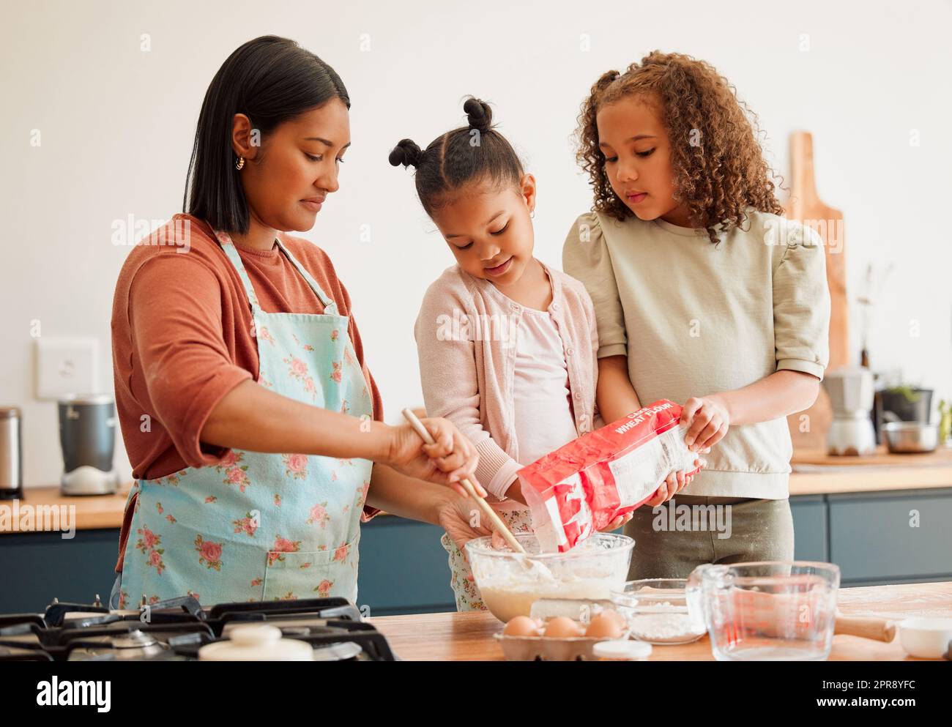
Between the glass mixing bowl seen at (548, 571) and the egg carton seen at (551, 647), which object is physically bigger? The glass mixing bowl.
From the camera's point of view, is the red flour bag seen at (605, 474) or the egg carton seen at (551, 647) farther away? I'd go with the red flour bag.
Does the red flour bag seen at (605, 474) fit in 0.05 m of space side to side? no
